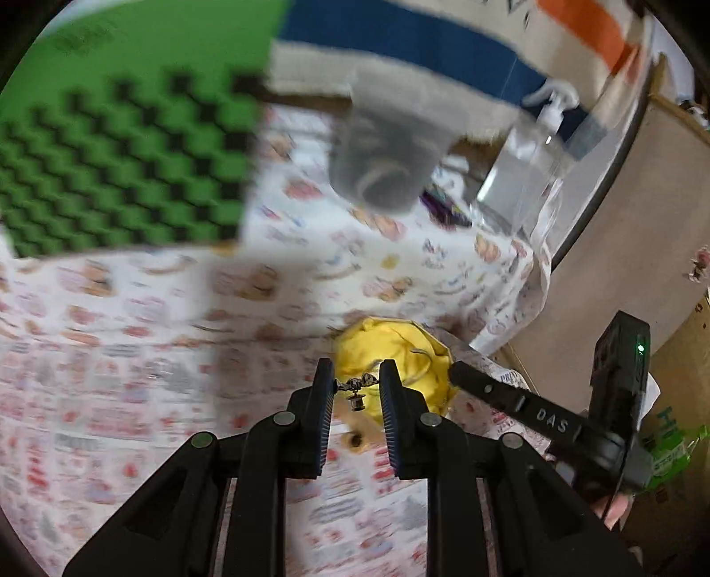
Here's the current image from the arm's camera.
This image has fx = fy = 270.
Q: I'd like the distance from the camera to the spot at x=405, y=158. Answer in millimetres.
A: 176
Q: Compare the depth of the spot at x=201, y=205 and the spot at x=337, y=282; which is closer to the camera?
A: spot at x=201, y=205
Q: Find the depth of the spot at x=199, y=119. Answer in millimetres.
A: 81
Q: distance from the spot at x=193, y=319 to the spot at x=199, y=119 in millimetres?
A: 164
